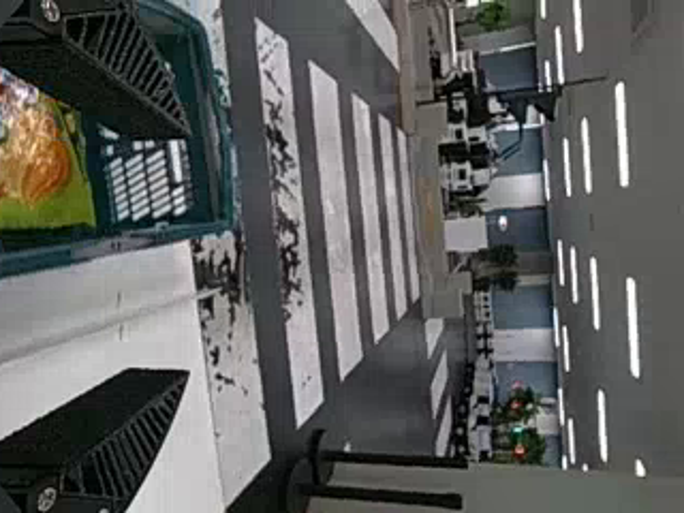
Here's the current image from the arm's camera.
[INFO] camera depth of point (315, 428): 9.2 feet
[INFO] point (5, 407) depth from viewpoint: 1.3 feet
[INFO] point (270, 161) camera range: 8.2 feet
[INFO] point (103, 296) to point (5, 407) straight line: 0.5 feet
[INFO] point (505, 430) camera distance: 31.2 feet
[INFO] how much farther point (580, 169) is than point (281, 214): 18.9 feet
